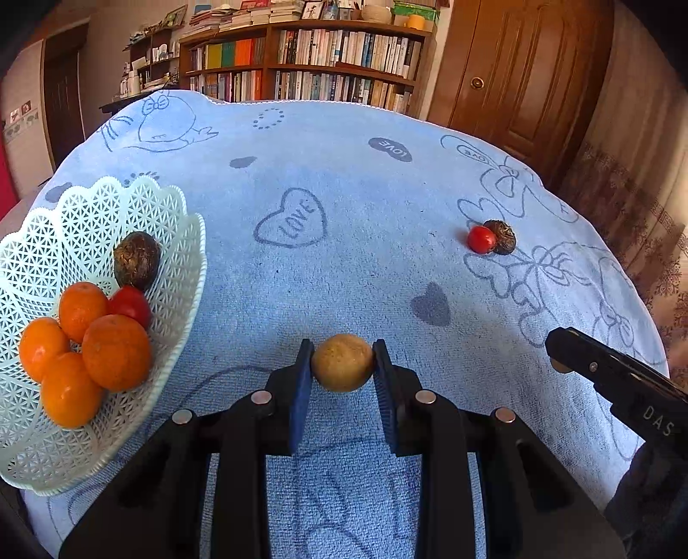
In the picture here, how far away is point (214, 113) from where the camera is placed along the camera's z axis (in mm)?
357

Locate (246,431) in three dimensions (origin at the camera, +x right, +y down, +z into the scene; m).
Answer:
(-0.027, 0.042, 0.062)

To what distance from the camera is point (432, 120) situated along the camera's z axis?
116.8 centimetres

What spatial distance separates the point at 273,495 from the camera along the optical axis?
0.282ft

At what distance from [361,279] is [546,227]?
31.8 cm

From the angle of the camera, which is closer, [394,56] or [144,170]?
[144,170]

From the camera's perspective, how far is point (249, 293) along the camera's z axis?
0.159m

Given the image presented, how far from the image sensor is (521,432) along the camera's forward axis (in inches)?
2.19

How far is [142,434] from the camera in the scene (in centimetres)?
8.8

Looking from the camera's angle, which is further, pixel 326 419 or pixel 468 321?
pixel 468 321

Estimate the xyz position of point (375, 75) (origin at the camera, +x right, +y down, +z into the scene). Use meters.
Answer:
(0.155, -0.947, 0.940)

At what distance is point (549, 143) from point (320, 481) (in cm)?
161.3

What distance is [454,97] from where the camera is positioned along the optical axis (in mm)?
1034

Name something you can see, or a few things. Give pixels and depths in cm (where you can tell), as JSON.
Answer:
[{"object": "oranges", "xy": [115, 351]}, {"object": "tan fruit", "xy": [343, 362], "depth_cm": 10.5}, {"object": "white basket", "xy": [181, 275], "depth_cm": 12.3}]

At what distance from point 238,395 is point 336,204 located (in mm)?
182

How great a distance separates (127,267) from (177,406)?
8.7cm

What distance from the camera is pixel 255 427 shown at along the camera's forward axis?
6.5cm

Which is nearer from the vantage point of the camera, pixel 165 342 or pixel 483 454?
pixel 483 454
